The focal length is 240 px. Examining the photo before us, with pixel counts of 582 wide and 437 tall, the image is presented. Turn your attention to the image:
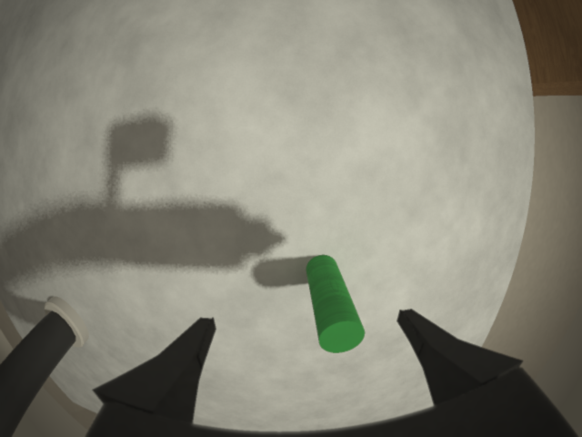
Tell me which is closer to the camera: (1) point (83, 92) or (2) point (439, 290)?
(1) point (83, 92)

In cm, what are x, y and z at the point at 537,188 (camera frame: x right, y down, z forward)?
(159.3, -19.1, 95.4)

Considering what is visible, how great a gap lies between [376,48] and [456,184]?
14.8cm

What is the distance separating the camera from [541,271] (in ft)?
3.854

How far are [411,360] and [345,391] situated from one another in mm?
109

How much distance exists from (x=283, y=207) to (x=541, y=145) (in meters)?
1.778

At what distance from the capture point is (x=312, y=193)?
7.77 inches

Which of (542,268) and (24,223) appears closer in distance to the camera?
(24,223)

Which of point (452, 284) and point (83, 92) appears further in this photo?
point (452, 284)

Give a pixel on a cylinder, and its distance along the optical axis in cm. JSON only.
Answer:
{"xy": [333, 307], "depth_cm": 14.4}

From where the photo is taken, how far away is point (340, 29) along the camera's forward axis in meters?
0.154

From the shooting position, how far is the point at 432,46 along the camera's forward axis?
0.157 m

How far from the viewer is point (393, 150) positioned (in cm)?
18.8

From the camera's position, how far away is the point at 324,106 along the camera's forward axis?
17.6 cm

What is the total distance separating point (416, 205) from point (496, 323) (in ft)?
6.691

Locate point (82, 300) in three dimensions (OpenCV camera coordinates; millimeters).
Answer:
(-288, 114, 229)

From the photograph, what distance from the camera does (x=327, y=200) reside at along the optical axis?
20.0cm

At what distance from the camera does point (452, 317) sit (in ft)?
0.833
